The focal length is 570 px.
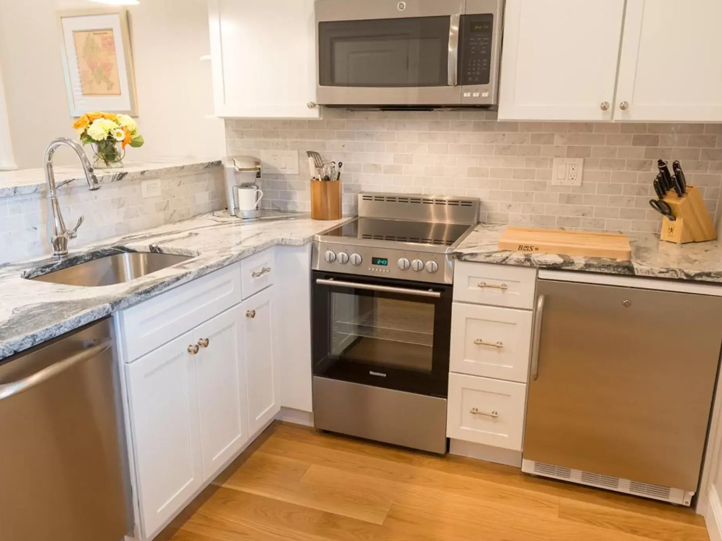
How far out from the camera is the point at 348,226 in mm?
2738

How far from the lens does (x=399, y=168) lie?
2.85 m

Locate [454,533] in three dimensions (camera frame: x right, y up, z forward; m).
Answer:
(0.34, -0.97, 2.07)

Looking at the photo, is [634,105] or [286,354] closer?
[634,105]

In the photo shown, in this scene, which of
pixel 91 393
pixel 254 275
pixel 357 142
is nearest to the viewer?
pixel 91 393

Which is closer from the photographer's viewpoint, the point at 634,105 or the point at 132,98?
the point at 634,105

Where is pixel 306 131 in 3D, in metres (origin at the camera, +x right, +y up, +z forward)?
(-0.28, 0.73, 2.97)

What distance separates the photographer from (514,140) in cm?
263

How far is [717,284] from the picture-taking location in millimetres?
1944

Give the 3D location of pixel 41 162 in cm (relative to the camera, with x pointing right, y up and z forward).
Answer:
(-209, 70, 374)

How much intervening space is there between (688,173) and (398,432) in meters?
1.70

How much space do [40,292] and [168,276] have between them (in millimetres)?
362

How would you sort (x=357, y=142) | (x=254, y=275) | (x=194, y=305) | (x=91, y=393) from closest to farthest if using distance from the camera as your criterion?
(x=91, y=393) < (x=194, y=305) < (x=254, y=275) < (x=357, y=142)

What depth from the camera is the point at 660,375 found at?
2065mm

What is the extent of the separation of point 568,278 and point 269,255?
1.24 m

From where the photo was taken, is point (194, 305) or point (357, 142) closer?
point (194, 305)

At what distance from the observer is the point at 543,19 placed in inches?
86.4

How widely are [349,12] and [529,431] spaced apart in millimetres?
1895

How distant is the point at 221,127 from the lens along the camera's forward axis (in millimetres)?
3119

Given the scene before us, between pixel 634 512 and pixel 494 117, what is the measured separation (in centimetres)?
178

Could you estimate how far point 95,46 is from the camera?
3268 mm

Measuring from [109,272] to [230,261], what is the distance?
53 cm

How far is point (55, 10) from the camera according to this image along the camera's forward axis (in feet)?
11.0
